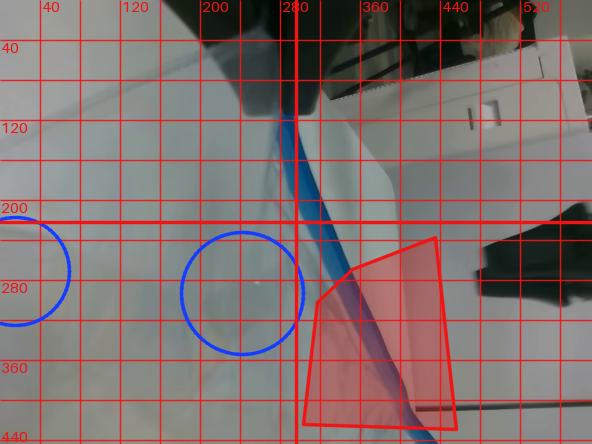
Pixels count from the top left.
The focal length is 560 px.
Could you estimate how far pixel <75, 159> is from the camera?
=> Approximately 28.2 centimetres
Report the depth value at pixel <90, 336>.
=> Approximately 27.1 centimetres
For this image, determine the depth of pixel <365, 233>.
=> Approximately 68.7 centimetres
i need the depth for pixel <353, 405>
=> Approximately 53.1 centimetres
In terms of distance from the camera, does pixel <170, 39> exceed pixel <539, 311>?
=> No
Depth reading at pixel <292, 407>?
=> Approximately 43.1 centimetres
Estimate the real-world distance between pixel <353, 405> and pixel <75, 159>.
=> Approximately 36.2 centimetres
